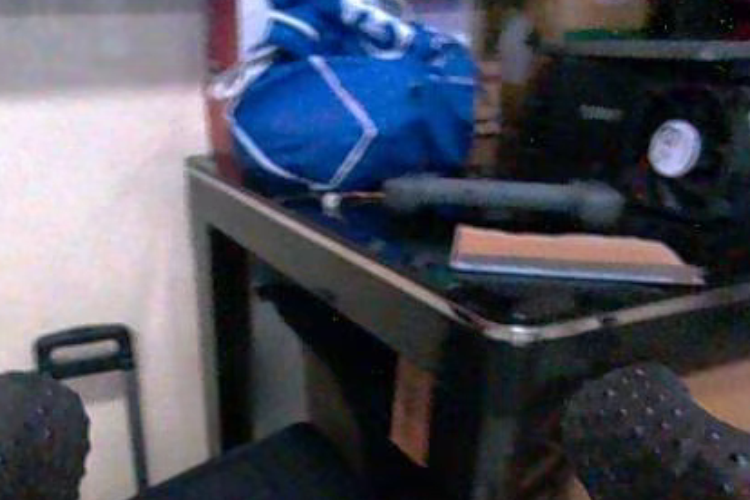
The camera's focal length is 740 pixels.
Q1. Wider than 20 cm? I mean the blue bag near (341, 87).
A1. Yep.

Q2. Hey, which is nearer the camera, the blue bag near (341, 87) or the trolley handle near (87, 361)?
A2. The blue bag.

Q3. I want to know how far the blue bag near (341, 87) is from the trolley handle near (87, 361).
A3. 51.0 cm.

